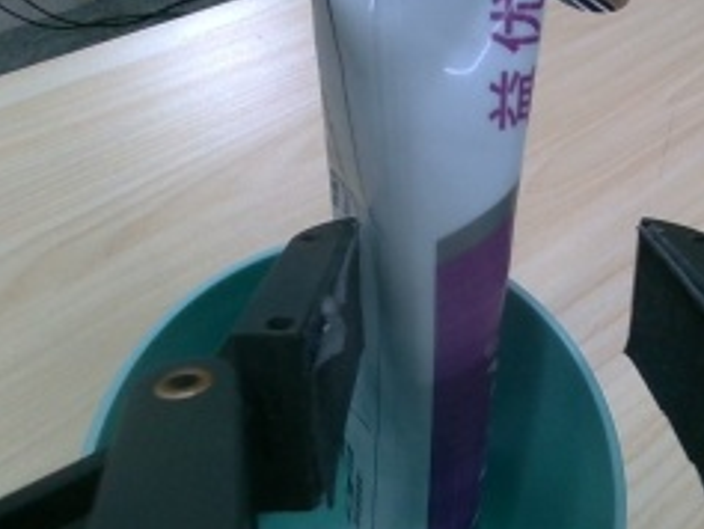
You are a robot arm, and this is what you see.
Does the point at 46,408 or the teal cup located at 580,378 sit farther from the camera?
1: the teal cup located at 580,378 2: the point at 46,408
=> 2
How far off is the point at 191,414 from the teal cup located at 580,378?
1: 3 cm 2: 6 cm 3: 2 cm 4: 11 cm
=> 2
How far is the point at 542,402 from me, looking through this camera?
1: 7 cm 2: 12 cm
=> 2
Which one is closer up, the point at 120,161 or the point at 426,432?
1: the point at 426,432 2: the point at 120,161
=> 1
